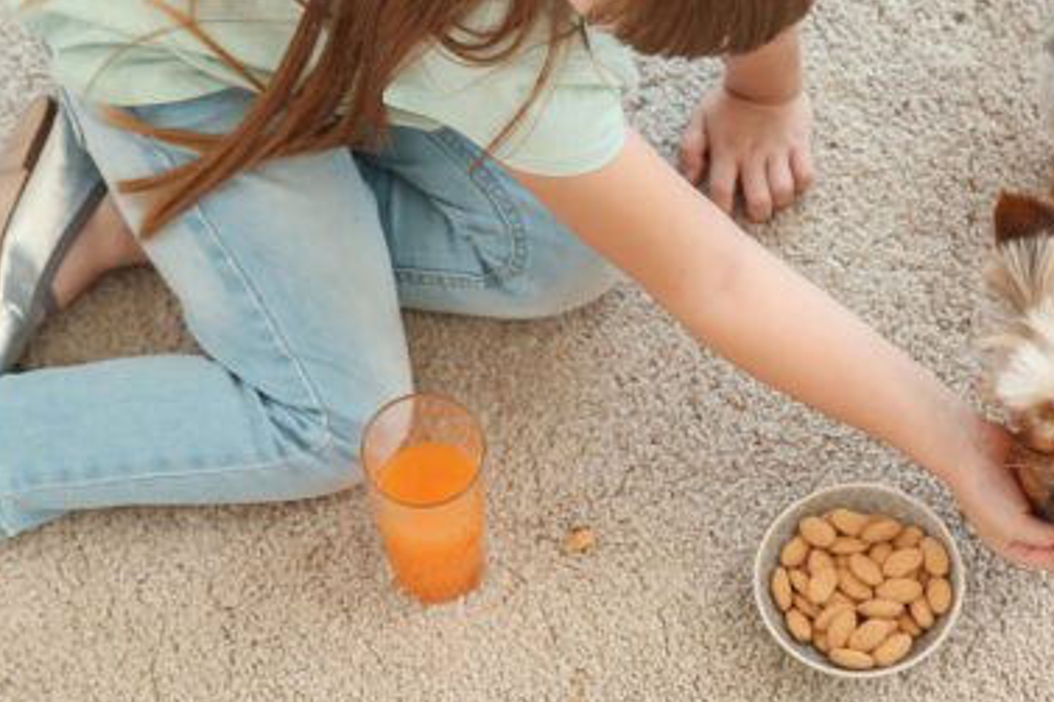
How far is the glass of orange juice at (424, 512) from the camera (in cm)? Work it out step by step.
Endpoints: (410, 393), (454, 601)
Physical span ~ 15.6 cm
Apparent span = sqrt((454 - 410)**2 + (601 - 393)**2) = 213 px
Focal length ~ 1830 px
Depth = focal length * physical span / apparent span = 1830 * 15.6 / 213 = 134.0 cm
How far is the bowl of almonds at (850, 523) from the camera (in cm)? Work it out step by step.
Endpoints: (750, 581), (964, 581)
Physical span ~ 16.1 cm
Apparent span = 964 - 750 = 214 px
Depth = focal length * physical span / apparent span = 1830 * 16.1 / 214 = 137.7 cm
